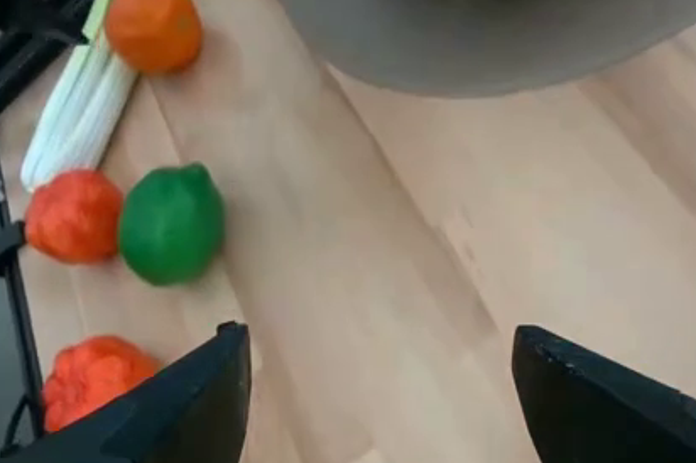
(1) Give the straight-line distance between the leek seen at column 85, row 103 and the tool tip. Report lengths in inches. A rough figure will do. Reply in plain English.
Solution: The separation between the fingertips and the leek seen at column 85, row 103 measures 18 inches.
